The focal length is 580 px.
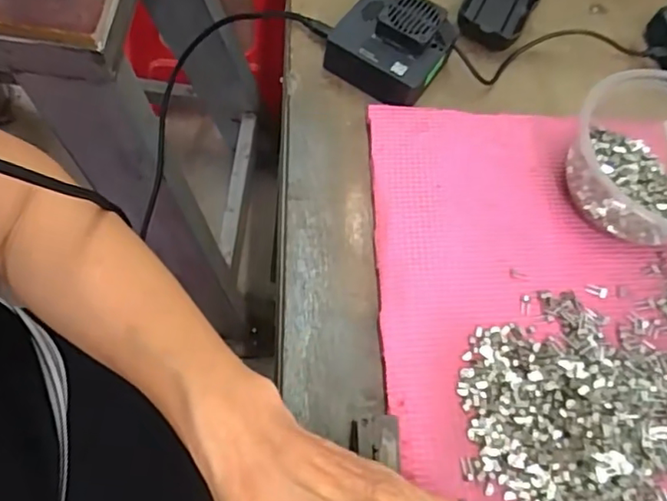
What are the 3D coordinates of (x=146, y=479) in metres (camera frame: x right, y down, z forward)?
(-0.141, 0.170, 0.440)

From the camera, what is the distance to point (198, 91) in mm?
1013

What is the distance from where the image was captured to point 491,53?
0.453 metres

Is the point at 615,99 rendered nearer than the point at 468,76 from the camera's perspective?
Yes

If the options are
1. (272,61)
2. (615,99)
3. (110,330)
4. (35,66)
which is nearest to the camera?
(110,330)

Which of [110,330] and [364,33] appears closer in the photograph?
[110,330]

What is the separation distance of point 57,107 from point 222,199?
53.8cm

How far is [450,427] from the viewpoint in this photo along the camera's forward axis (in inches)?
13.19

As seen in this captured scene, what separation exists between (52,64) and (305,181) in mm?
288

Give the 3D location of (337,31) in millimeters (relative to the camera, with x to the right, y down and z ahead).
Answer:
(3, -162, 411)

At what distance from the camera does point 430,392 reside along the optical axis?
1.120ft

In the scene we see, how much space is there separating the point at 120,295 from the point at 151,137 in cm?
33.9

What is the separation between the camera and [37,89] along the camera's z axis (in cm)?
53.7

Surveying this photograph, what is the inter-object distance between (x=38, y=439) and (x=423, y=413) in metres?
0.259

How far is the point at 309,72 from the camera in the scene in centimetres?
43.0

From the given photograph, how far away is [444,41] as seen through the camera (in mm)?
409

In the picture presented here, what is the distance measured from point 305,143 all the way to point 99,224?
0.158 metres

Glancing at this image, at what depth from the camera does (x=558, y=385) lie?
343 millimetres

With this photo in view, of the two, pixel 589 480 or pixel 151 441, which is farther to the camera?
pixel 151 441

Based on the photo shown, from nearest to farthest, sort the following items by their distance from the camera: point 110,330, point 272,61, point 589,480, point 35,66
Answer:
1. point 110,330
2. point 589,480
3. point 35,66
4. point 272,61

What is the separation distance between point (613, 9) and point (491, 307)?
0.321 meters

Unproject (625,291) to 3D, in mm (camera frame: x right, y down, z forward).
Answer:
(185, 25, 380)

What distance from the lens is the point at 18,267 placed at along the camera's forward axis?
0.314 meters
